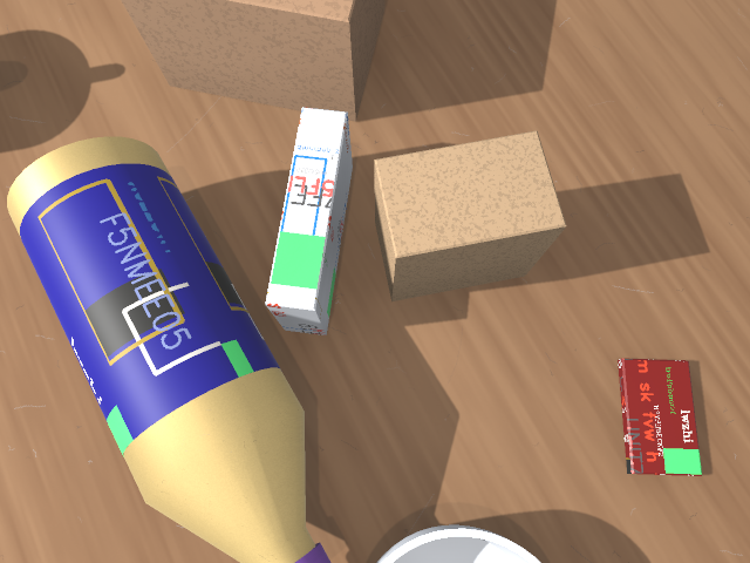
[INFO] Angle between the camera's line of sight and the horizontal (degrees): 74
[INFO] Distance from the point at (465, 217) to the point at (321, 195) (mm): 62
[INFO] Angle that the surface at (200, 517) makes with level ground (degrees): 44
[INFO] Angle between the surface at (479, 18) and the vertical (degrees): 90
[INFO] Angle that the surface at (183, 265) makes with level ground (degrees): 43
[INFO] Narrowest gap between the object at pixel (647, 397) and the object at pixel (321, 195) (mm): 141
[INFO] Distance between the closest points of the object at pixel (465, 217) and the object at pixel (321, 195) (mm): 16
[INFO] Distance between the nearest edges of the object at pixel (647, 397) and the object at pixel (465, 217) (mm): 59
